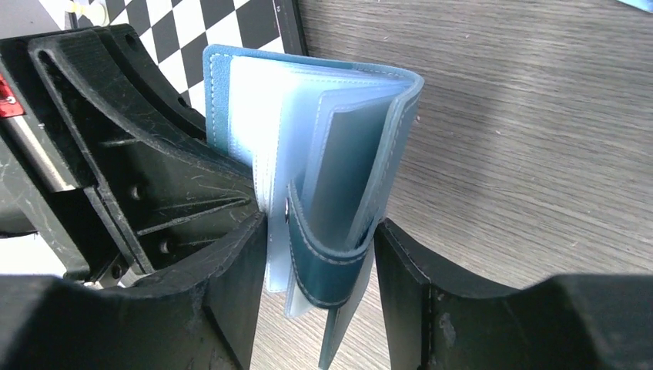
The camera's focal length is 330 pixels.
Point <273, 238> has a depth from the camera of 14.1 centimetres.
Comparing point <418, 344> and point <126, 216>, the more distant object is point <126, 216>.
The camera's distance to point <398, 92> comes out to 11.3 centimetres.
